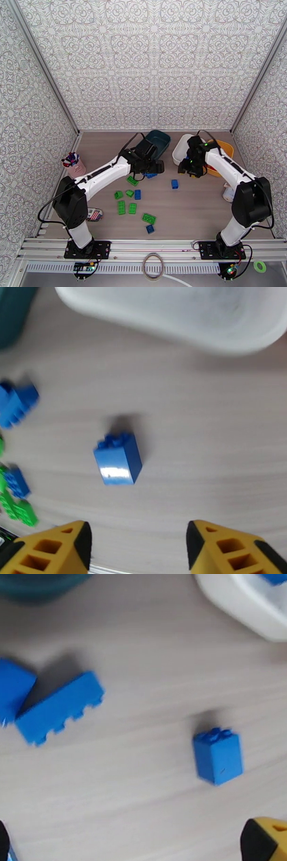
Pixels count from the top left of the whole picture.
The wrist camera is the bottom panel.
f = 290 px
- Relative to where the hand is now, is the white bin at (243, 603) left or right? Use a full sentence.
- The white bin at (243, 603) lies to the gripper's right.
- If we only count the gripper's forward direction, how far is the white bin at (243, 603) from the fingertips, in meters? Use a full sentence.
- The forward offset of the white bin at (243, 603) from the gripper's fingertips along the gripper's pointing direction is 0.167 meters.
